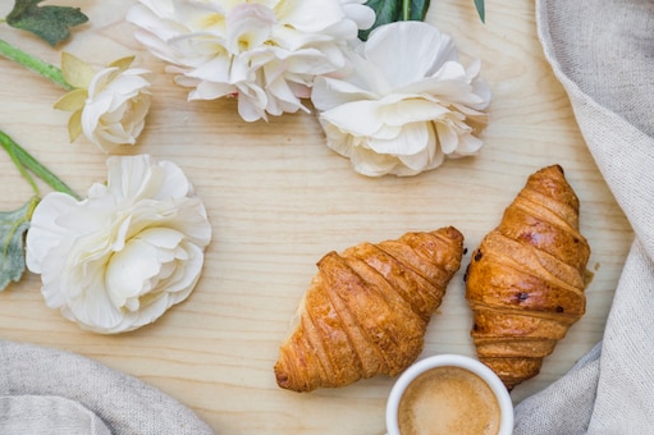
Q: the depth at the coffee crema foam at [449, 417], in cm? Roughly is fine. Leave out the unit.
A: 70
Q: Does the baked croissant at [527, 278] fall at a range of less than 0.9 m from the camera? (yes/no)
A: yes
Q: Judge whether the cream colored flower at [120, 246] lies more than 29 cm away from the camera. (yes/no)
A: yes
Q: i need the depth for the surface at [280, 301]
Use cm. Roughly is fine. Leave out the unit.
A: 73
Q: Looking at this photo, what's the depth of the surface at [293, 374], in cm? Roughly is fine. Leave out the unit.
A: 70
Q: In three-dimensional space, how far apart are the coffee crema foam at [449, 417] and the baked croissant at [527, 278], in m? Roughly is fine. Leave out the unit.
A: 0.08
